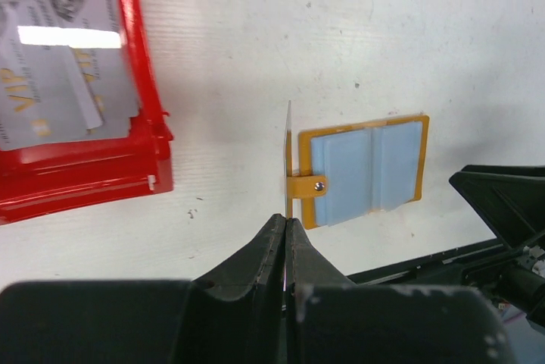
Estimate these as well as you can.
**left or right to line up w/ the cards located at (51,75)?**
Left

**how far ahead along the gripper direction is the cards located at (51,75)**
About 10.8 cm

